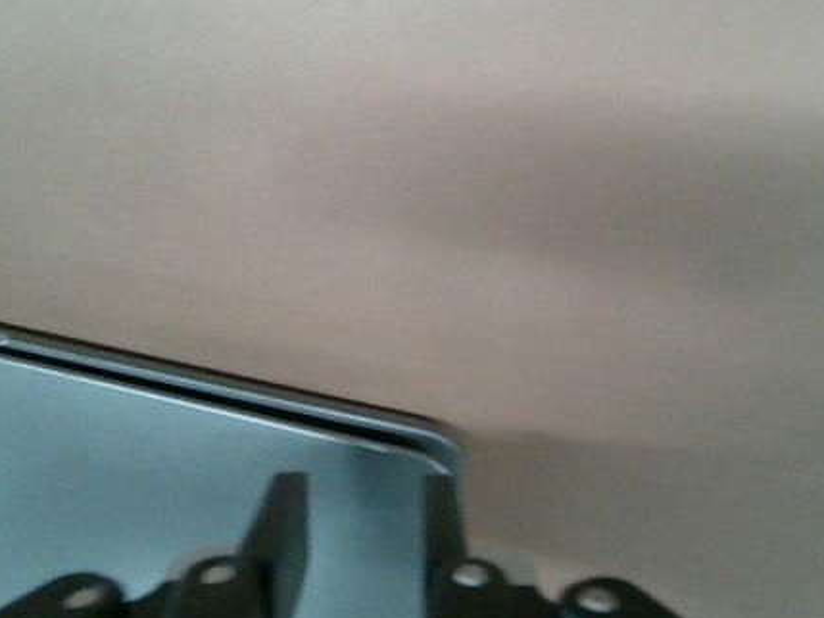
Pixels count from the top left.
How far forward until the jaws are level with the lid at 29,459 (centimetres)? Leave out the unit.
4.2
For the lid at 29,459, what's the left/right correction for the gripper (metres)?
left by 0.096
